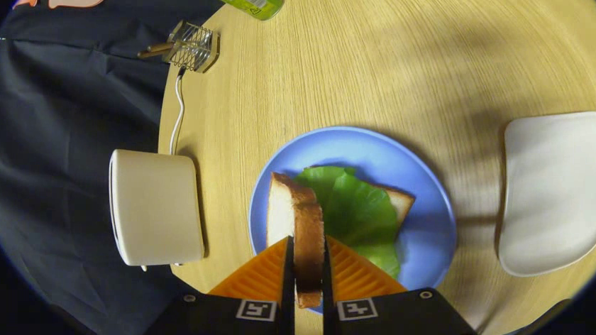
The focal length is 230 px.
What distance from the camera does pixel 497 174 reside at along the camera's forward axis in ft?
0.43

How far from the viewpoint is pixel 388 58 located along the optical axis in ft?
0.63

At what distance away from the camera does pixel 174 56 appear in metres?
0.36

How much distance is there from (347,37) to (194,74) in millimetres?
415

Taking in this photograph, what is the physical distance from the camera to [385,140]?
0.16 metres

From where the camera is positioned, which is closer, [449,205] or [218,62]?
[449,205]

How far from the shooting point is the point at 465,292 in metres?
0.14

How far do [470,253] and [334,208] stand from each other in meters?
0.13

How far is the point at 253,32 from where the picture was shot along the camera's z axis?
339mm

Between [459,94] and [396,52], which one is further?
[396,52]

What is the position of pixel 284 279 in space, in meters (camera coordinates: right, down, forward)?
(-0.007, 0.061, 0.097)

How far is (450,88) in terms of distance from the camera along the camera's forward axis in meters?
0.16

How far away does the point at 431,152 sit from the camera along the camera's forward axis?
0.560 ft

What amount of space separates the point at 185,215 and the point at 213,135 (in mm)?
169

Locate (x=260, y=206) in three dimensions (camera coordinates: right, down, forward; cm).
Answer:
(-4.1, 5.0, 24.9)

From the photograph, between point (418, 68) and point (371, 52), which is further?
point (371, 52)

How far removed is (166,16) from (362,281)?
1.04m
